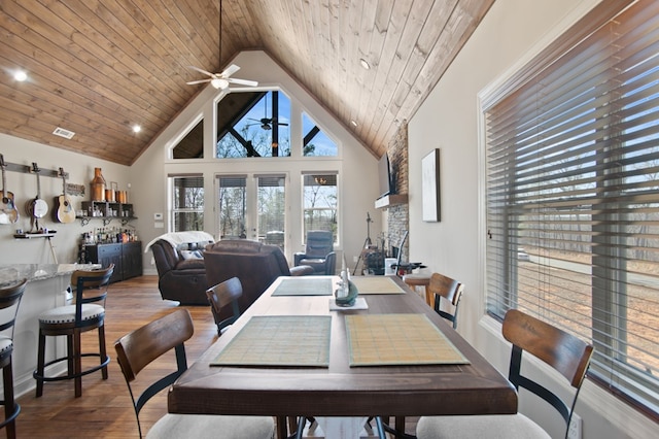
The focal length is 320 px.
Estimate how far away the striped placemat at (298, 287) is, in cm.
196.5
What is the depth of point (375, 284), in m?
2.01
